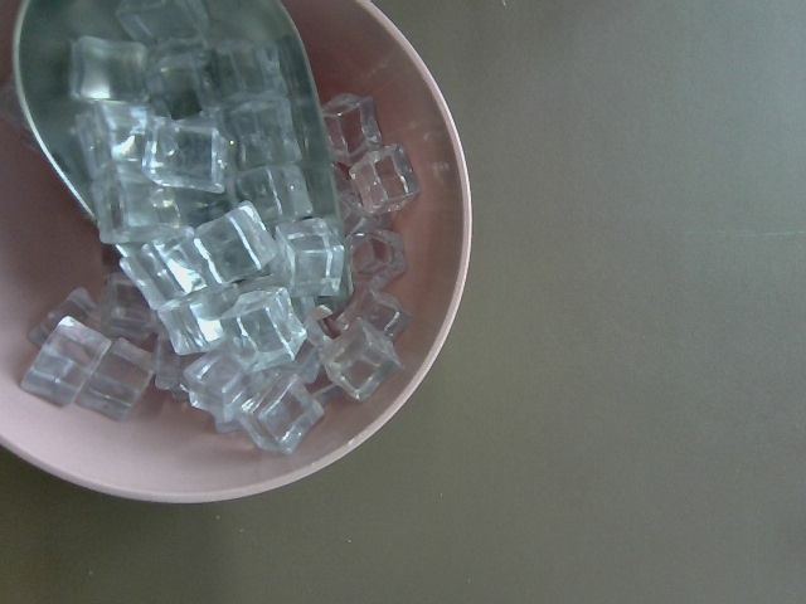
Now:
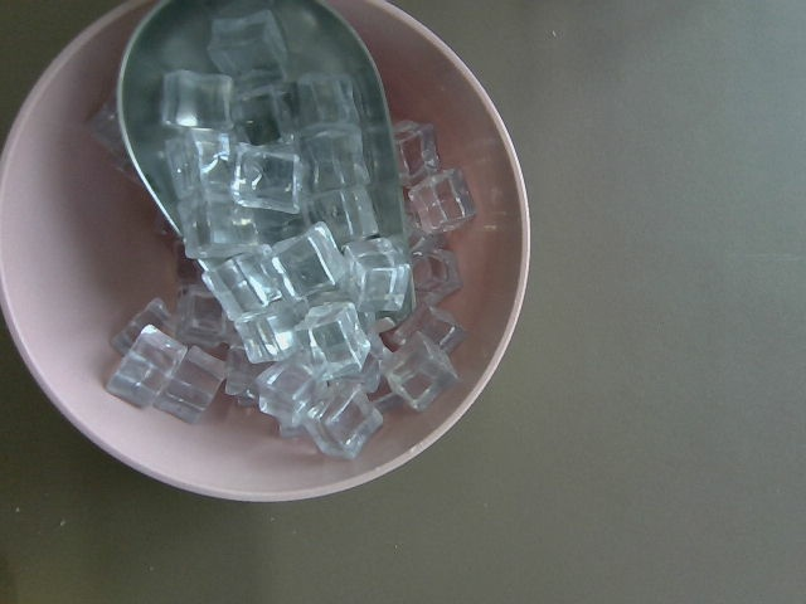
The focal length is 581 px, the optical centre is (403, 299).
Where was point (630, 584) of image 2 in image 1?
[591, 570]
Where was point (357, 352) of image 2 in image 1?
[289, 342]
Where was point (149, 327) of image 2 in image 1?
[67, 319]
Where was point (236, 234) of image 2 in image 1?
[156, 217]
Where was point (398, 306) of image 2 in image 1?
[335, 290]
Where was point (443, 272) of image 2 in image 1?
[388, 254]
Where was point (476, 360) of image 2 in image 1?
[419, 346]
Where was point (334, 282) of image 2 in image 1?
[260, 266]
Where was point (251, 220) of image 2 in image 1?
[172, 202]
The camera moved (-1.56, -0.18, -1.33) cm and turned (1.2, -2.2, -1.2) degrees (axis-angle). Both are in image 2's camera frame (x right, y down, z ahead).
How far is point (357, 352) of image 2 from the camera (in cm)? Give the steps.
Same point in image 1: (289, 342)
Lens distortion: small
With the camera's turn undone = (289, 342) rotated by (-1.2, 2.2, 1.2) degrees = (311, 352)
Parallax in x = 311 - 357 = -46 px
Pixels from centre = 311 - 403 = -92 px
Depth = (focal length * move right - pixels from centre * move ahead) / parallax = (581 * (-1.56) - (-92) * (-1.33)) / (-46) = (-906.36 - 122.36) / (-46) = -1028.72 / (-46) = 22.4 cm
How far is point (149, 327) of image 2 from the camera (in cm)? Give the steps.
Same point in image 1: (67, 319)
Lens distortion: small
With the camera's turn undone = (67, 319) rotated by (-1.2, 2.2, 1.2) degrees = (95, 324)
Parallax in x = 95 - 149 = -54 px
Pixels from centre = 95 - 403 = -308 px
Depth = (focal length * move right - pixels from centre * move ahead) / parallax = (581 * (-1.56) - (-308) * (-1.33)) / (-54) = (-906.36 - 409.64) / (-54) = -1316 / (-54) = 24.4 cm
